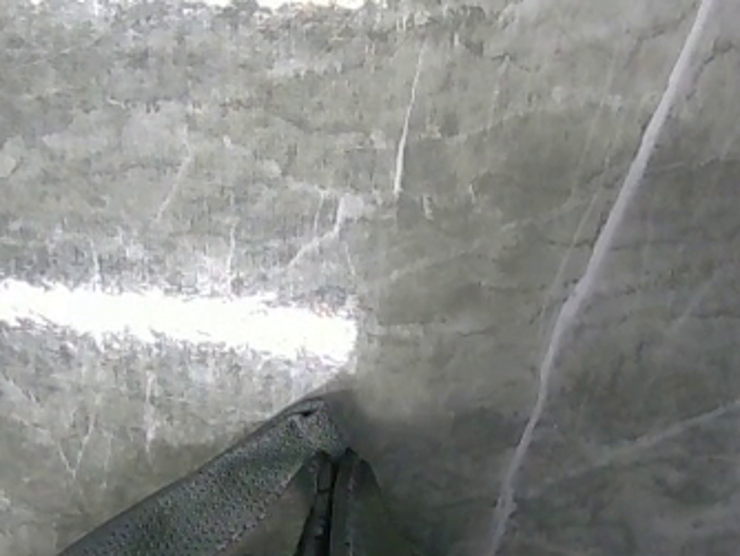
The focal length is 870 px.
Question: Need depth of the point at 85,160 from the camera.
Answer: 14.0 cm.

Question: closer to camera: the point at 111,286 or the point at 614,169?
Answer: The point at 614,169.

Question: At what distance from the camera does the point at 391,145 appear?
Answer: 12.9 cm.

Question: Report the point-to-point distance between the point at 614,169 and the point at 85,160.
Answer: 8.1 cm.

Question: distance from camera to the point at 382,395?
Answer: 14.2 cm.

Question: Calculate the distance from the point at 391,145 to the point at 111,286.
Answer: 5.4 cm.

Question: Depth to the point at 515,36, please.
Answer: 12.1 cm.

Question: Estimate the true distance between the point at 528,12 and the point at 515,36.
Answer: 0.3 cm.

